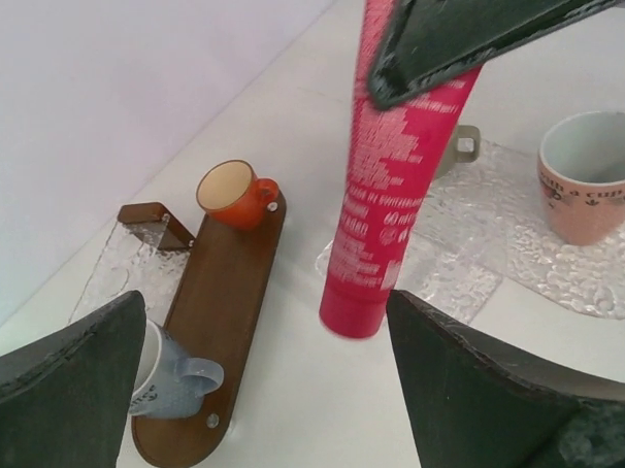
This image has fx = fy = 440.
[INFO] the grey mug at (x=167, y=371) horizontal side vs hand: left
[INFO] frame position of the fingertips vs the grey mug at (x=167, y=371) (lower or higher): higher
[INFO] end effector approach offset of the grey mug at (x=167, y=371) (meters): 0.056
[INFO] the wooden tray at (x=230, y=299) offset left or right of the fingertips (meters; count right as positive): -0.038
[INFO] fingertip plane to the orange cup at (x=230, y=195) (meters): 0.243
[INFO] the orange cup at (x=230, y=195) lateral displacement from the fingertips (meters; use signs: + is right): -0.039
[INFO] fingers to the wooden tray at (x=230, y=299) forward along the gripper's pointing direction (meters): 0.160
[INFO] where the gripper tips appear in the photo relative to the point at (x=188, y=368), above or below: above
